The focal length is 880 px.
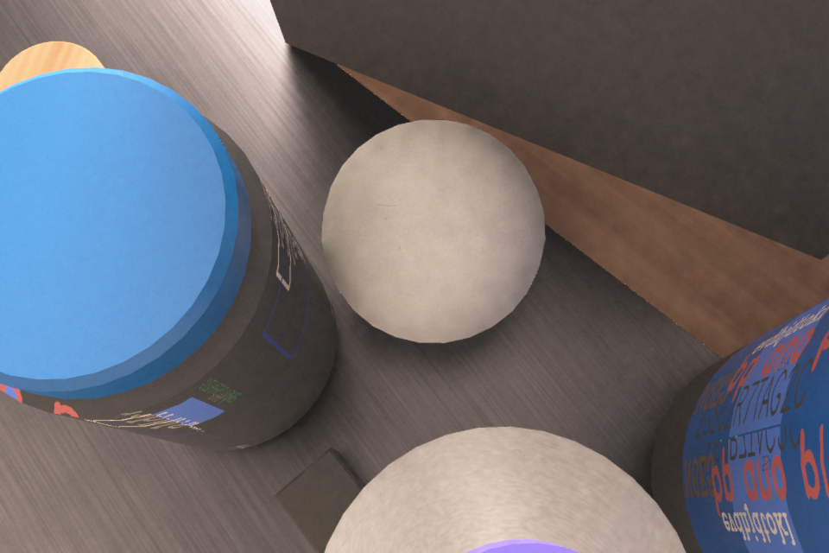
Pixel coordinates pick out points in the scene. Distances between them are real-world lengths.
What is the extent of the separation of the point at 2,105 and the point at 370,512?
0.358 feet

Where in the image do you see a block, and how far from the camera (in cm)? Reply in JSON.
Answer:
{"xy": [320, 497], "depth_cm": 25.9}

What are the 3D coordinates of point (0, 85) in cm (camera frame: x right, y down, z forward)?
(-11.4, -5.2, 24.3)

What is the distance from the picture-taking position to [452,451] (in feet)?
0.480

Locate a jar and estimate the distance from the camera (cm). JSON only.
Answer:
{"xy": [149, 269], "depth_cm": 16.6}

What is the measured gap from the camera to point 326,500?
25.9cm

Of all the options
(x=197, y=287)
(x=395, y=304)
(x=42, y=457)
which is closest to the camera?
(x=197, y=287)

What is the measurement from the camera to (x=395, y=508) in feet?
0.452

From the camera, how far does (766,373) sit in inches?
7.38

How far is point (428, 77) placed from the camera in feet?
0.970

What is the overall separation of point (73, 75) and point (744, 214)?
20.7 cm

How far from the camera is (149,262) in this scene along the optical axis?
166 mm

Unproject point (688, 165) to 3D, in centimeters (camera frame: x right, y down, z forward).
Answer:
(8.4, -3.4, 27.2)

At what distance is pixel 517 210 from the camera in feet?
0.795

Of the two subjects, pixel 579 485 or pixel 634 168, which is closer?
pixel 579 485

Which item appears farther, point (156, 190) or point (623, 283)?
point (623, 283)

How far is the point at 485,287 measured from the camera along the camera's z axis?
0.241 m

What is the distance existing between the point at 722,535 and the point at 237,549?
0.485 ft

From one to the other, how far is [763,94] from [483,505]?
0.145 m
